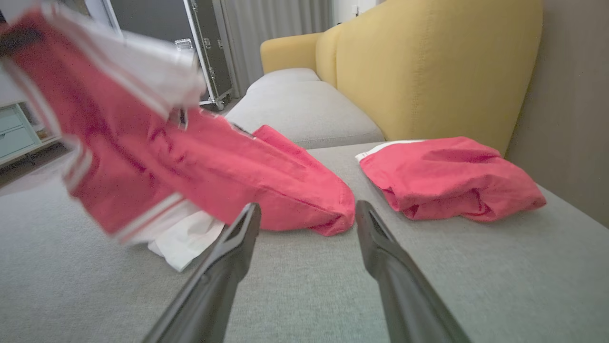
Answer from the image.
### Work out how far point (391, 208) is from the camera's viewpoint. I need it in inches.
10.5

### Camera distance of point (254, 106) (inches)?
36.1

### Distance from camera to point (291, 18): does it exceed 50 inches? (yes/no)
yes

### Compute the depth of point (115, 146) in camera coordinates. I need it in inches.
9.2

### What depth does the camera see point (309, 136) at (inches)?
25.0

